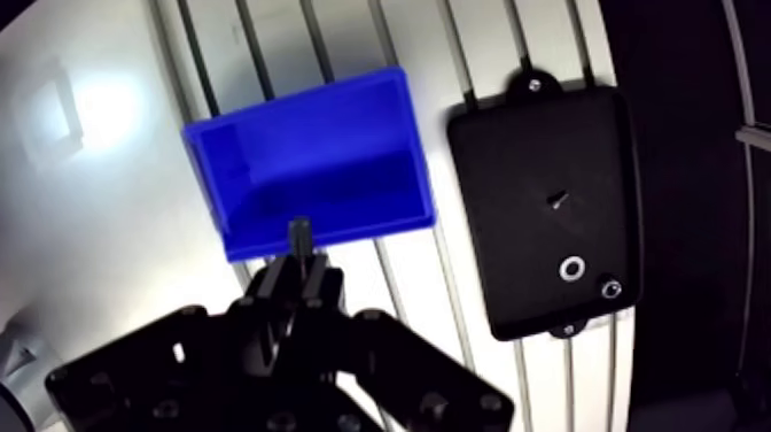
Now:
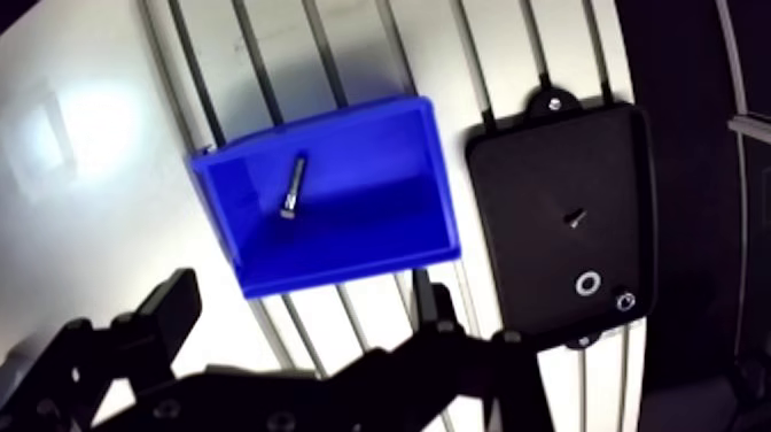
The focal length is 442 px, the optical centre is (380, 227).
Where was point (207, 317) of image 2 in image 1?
[192, 284]
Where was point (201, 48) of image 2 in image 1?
[201, 29]
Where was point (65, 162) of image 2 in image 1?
[72, 134]
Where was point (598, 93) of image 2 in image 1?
[579, 77]
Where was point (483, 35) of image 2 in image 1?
[466, 18]
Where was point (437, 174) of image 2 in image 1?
[412, 143]
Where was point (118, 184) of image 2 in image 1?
[119, 155]
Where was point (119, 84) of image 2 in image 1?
[125, 61]
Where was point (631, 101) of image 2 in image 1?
[614, 85]
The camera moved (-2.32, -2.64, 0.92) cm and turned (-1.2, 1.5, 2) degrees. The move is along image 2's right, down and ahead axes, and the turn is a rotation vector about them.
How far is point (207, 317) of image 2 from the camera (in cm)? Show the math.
Match in image 1: (192, 284)
Lens distortion: too large to triangulate
Estimated depth ≈ 37.1 cm
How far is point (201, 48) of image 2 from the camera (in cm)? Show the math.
Match in image 1: (201, 29)
Lens distortion: too large to triangulate
Estimated depth ≈ 29.3 cm
